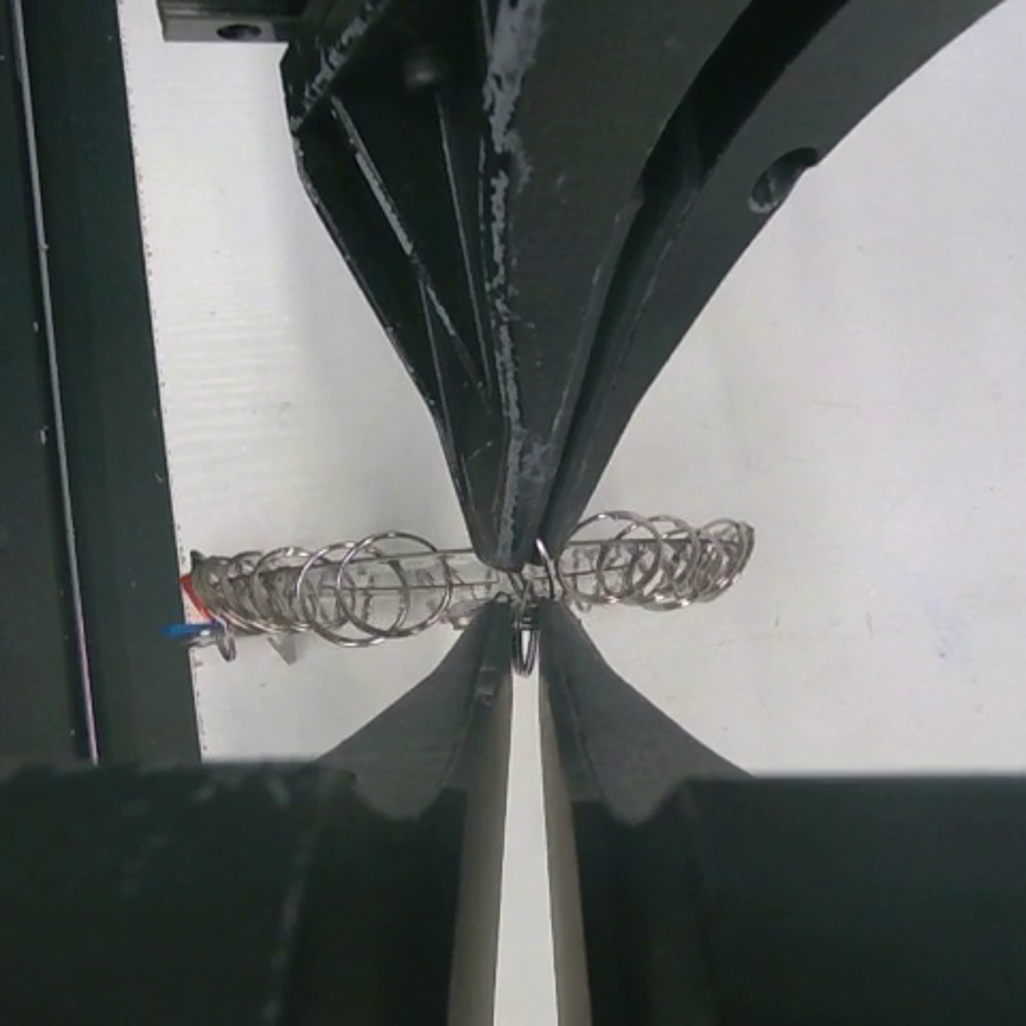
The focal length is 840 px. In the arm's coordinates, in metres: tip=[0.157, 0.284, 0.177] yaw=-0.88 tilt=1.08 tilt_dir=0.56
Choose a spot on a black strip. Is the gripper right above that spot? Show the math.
Black strip: at (97, 283)
Spot straight below the gripper: (423, 652)
Error right in the picture ≈ -0.120 m
Error up in the picture ≈ 0.132 m
Picture right, in the arm's axes = (cos(yaw), sin(yaw)) = (cos(-0.88), sin(-0.88)) = (0.637, -0.771)
Picture up, in the arm's axes = (-sin(yaw), cos(yaw)) = (0.771, 0.637)
Move = error right × picture right + error up × picture up = -0.120 × (0.637, -0.771) + 0.132 × (0.771, 0.637) = (0.025, 0.177) m
Target = tip + move = (0.157, 0.284) + (0.025, 0.177) = (0.182, 0.461) m
Length of the move = √(0.025² + 0.177²) = 0.179 m
Lined up (within 0.02 m)? 0.179 ≥ 0.02, so no
